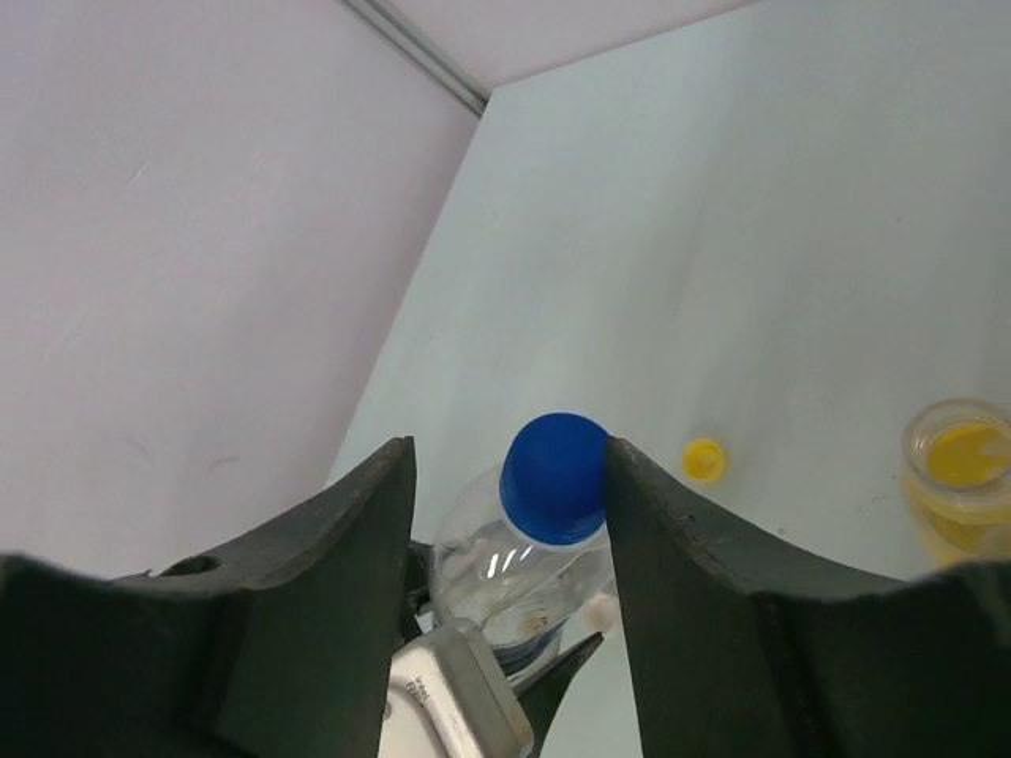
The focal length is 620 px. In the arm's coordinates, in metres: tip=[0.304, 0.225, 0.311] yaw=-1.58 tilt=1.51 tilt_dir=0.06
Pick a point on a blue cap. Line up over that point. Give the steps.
Blue cap: pixel (553, 472)
Where the gripper would land: (510, 453)
Gap right in the image: about 0.009 m
Gap up in the image: about -0.006 m
Image right, in the arm's axes = (cos(yaw), sin(yaw)) = (cos(-1.58), sin(-1.58)) = (-0.009, -1.000)
Image up, in the arm's axes = (-sin(yaw), cos(yaw)) = (1.000, -0.009)
Move = gap right * image right + gap up * image up = 0.009 * (-0.009, -1.000) + (-0.006) * (1.000, -0.009) = (-0.006, -0.009) m
New position = tip + move = (0.304, 0.225) + (-0.006, -0.009) = (0.298, 0.216) m
Length of the move = sqrt((-0.006)^2 + (-0.009)^2) = 0.011 m
Lined up before the move (within 0.02 m)? 0.011 < 0.02, so yes
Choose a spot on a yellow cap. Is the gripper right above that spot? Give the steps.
Yellow cap: pixel (703, 458)
Where the gripper would land: (510, 453)
Gap right in the image: about -0.081 m (measured parallel to the ground, though from here the point appears right of the landing spot)
Gap up in the image: about 0.126 m
Image right, in the arm's axes = (cos(yaw), sin(yaw)) = (cos(-1.58), sin(-1.58)) = (-0.009, -1.000)
Image up, in the arm's axes = (-sin(yaw), cos(yaw)) = (1.000, -0.009)
Move = gap right * image right + gap up * image up = -0.081 * (-0.009, -1.000) + 0.126 * (1.000, -0.009) = (0.127, 0.080) m
New position = tip + move = (0.304, 0.225) + (0.127, 0.080) = (0.431, 0.305) m
Length of the move = sqrt(0.127^2 + 0.080^2) = 0.150 m
Lined up (within 0.02 m)? 0.150 >= 0.02, so no
